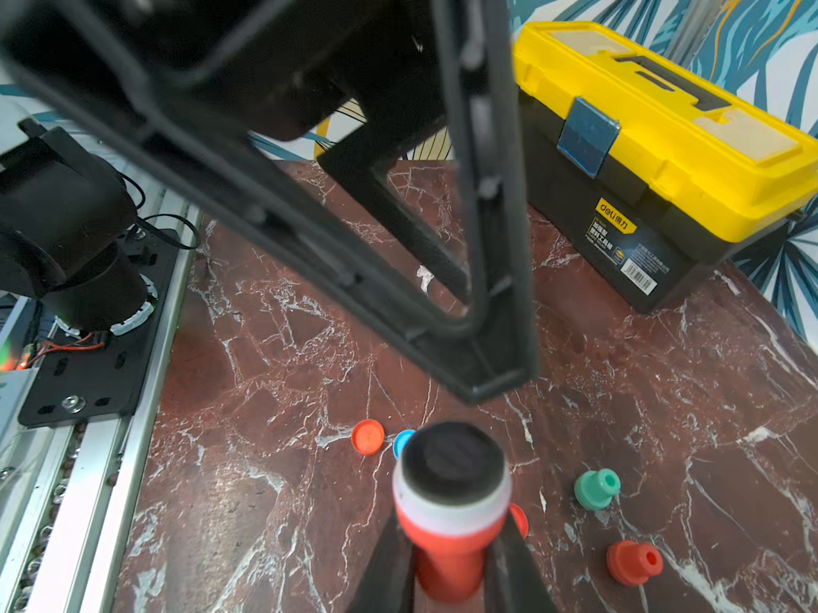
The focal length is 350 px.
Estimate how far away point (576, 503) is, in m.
0.292
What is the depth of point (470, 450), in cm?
7.8
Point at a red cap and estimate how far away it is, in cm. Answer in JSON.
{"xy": [635, 561], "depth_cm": 24.5}
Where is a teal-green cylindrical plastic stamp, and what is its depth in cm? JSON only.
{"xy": [597, 485], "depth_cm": 27.0}
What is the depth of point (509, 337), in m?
0.061
